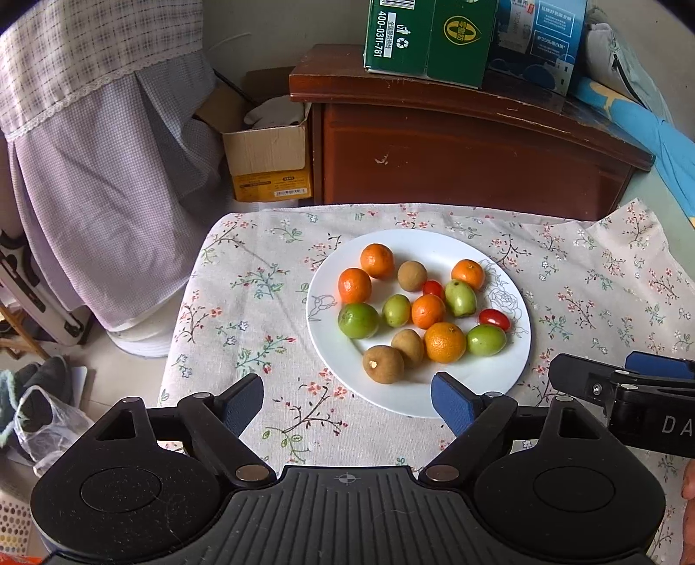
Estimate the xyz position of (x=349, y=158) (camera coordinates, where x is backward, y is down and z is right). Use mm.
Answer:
(-332, -156, 1)

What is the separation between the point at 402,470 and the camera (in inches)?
2.41

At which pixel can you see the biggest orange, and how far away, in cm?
(445, 343), 24.1 cm

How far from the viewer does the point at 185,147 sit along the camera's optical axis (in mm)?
376

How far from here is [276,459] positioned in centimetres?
20.7

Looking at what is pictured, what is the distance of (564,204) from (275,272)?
0.401 meters

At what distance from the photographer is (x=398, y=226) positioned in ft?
1.203

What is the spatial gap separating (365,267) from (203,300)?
0.521ft

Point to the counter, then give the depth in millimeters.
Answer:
[243,313], 286 millimeters

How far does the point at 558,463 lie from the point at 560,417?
2.3 cm

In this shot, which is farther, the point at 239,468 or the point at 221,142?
the point at 221,142

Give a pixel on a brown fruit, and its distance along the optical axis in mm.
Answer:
(383, 364), 223 mm

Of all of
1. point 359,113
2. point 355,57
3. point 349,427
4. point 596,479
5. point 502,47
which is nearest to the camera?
point 596,479

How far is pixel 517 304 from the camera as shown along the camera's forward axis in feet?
0.944

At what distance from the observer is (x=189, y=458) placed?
0.060m

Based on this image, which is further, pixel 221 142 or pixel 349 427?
pixel 221 142

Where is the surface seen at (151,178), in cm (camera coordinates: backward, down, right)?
(-36.4, -16.8, -27.2)

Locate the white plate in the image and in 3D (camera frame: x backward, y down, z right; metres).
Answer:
(512, 369), at (-0.245, 0.058, 0.138)

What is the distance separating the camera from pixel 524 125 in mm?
275

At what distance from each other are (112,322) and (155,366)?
170mm

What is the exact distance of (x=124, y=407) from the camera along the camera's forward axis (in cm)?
7.8

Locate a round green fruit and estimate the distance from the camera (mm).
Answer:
(358, 321), 251 mm
